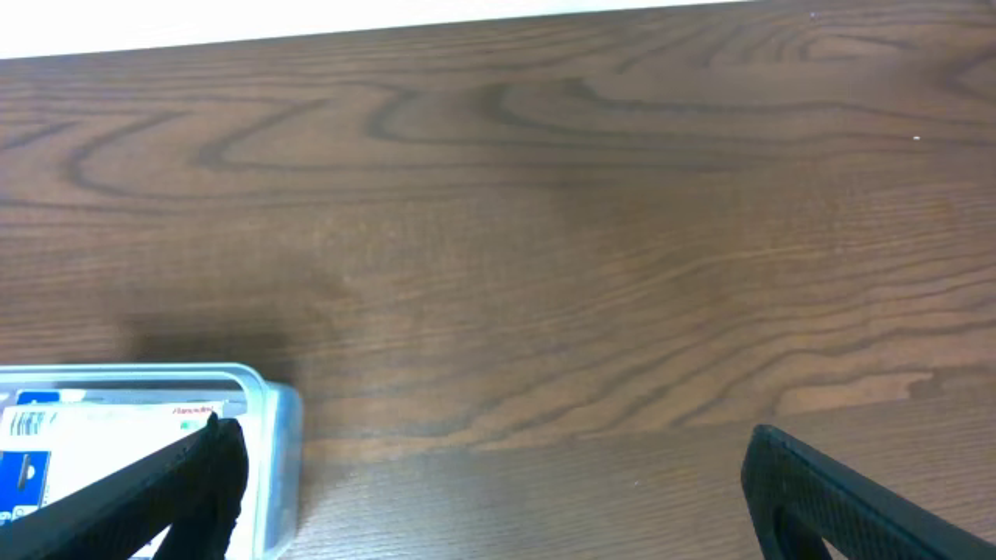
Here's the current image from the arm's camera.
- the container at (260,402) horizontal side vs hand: left
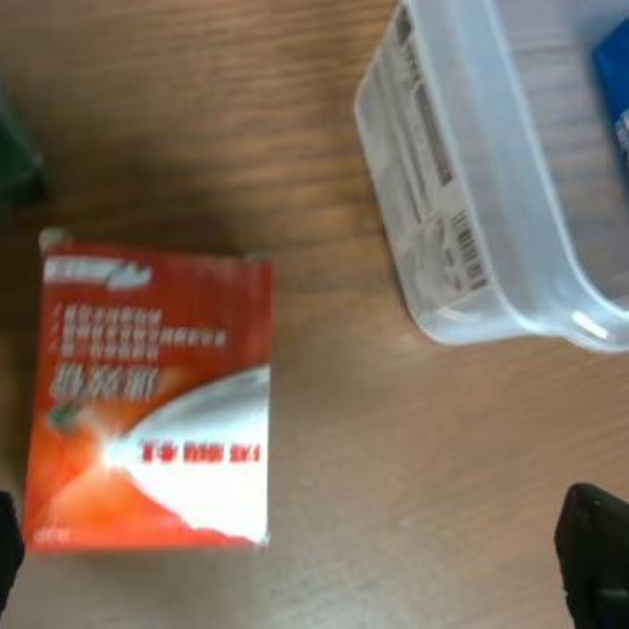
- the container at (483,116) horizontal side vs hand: right
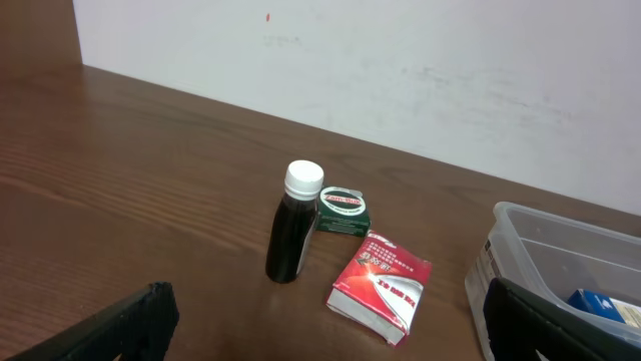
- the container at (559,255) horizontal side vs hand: right
